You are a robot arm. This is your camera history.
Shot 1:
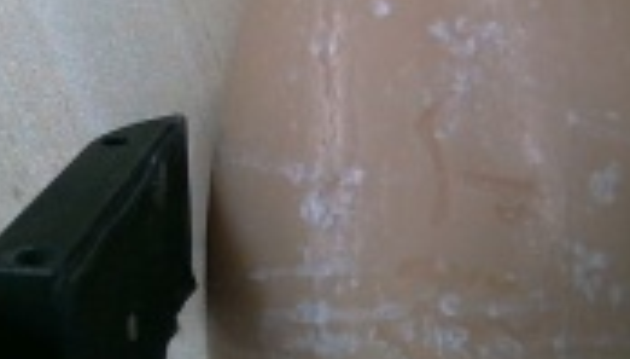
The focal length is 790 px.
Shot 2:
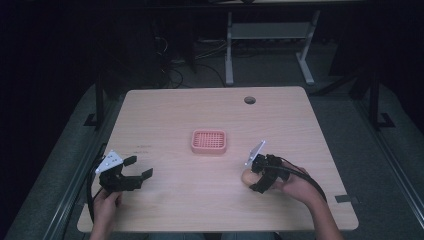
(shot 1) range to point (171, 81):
11 centimeters
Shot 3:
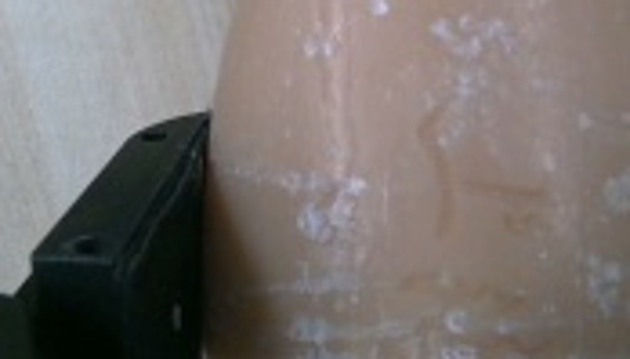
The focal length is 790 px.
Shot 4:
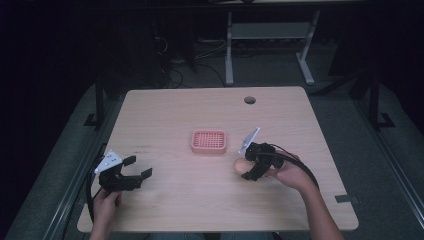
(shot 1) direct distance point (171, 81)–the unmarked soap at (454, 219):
5 centimeters
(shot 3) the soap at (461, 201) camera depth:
7 centimeters
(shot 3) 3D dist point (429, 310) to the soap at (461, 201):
1 centimeter
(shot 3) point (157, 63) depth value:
15 centimeters
